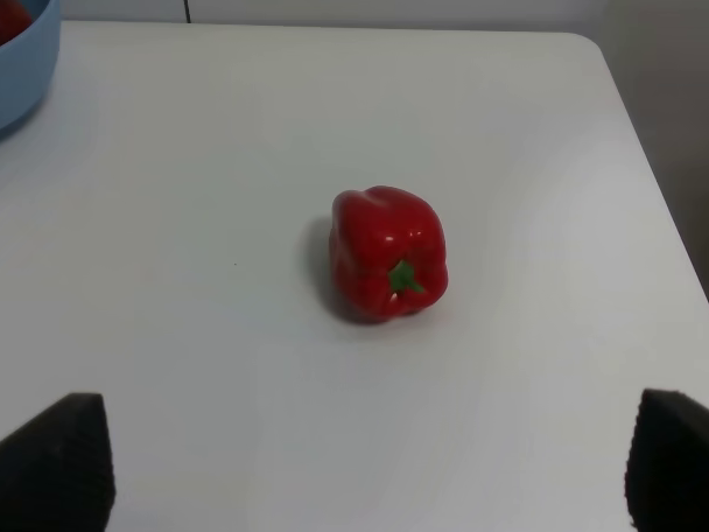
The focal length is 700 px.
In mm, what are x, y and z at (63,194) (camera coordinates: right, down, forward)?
(-205, -50, 499)

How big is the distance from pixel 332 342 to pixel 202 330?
0.265 feet

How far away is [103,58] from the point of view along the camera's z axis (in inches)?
23.71

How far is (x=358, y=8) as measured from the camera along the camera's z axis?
0.642 m

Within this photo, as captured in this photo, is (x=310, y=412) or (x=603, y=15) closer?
(x=310, y=412)

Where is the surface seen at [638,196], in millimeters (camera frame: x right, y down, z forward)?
(215, -52, 536)

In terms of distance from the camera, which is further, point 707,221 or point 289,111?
point 707,221

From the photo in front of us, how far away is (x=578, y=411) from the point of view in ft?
1.360

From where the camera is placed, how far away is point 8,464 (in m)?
0.091

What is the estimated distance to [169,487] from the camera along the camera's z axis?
1.216 ft

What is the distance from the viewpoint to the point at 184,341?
1.402ft

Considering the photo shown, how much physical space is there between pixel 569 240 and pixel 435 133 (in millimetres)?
142

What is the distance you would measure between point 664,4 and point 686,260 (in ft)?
1.028

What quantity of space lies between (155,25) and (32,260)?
27.9 cm

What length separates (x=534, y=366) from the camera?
1.420ft

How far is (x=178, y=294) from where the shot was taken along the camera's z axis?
17.68 inches

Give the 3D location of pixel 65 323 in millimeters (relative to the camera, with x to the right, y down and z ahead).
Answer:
(-175, 35, 430)

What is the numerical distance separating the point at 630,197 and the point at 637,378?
0.533ft

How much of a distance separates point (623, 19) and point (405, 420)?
19.26 inches

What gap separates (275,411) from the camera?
0.402 m

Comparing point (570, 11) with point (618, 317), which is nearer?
point (618, 317)

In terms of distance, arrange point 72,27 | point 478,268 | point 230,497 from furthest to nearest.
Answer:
1. point 72,27
2. point 478,268
3. point 230,497

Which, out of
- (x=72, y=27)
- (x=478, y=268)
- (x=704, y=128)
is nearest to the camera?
(x=478, y=268)
